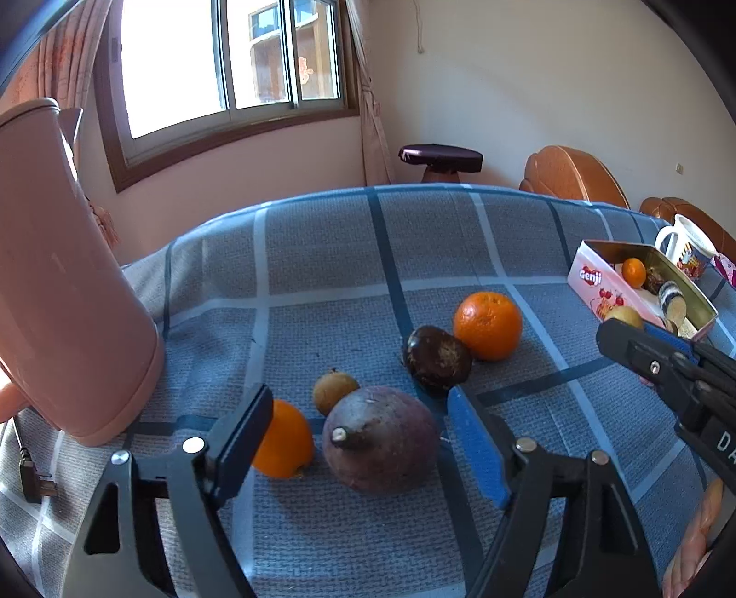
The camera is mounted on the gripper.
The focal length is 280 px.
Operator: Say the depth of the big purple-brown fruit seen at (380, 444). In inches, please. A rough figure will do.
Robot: 4 in.
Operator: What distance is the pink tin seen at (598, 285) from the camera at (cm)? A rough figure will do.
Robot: 19 cm.
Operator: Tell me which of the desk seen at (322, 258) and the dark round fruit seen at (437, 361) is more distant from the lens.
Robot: The desk.
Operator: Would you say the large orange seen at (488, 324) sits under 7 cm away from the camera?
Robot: No.
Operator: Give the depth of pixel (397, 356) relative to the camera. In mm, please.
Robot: 181 mm.
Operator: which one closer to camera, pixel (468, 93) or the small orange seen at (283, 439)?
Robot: The small orange seen at (283, 439).
